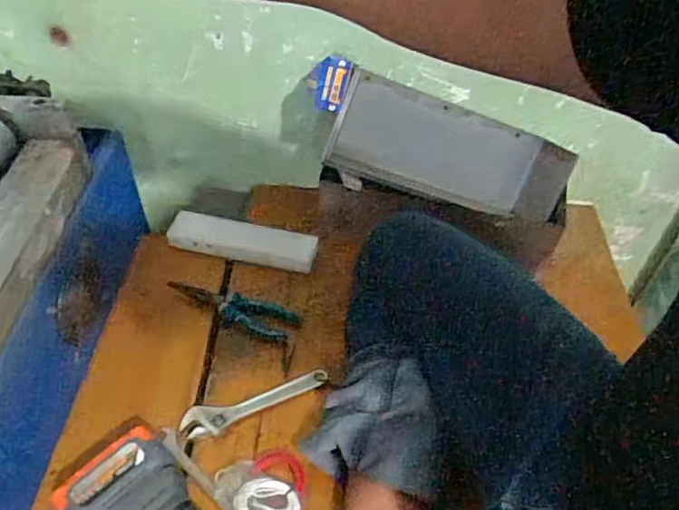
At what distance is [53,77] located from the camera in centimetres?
92.8

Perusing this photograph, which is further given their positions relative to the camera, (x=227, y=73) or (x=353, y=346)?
(x=227, y=73)

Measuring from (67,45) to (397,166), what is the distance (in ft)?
1.703

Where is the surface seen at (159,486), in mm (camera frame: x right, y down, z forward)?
(-190, 244, 632)

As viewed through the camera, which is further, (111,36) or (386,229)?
(111,36)

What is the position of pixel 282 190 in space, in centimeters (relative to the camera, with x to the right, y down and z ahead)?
(-10.0, -11.4, 105.5)

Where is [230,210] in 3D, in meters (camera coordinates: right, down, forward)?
(-0.202, -0.083, 1.115)

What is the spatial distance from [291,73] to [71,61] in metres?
0.334

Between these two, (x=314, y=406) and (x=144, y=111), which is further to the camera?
(x=144, y=111)

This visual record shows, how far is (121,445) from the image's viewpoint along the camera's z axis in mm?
636

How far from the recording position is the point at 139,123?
0.999 m

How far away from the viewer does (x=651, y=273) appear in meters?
1.155

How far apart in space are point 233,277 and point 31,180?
0.332 meters

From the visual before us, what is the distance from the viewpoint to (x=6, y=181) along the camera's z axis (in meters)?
0.667

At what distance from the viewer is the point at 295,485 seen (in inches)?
27.25

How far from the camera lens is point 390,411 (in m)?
0.649

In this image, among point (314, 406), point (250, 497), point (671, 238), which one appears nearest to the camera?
point (250, 497)

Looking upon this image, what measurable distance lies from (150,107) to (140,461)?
0.579 m

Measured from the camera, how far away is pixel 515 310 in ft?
2.230

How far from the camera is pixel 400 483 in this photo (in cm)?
62.2

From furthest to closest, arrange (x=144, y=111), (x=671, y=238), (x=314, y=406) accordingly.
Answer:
1. (x=671, y=238)
2. (x=144, y=111)
3. (x=314, y=406)

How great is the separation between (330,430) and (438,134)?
1.566 ft

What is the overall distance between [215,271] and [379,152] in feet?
1.020
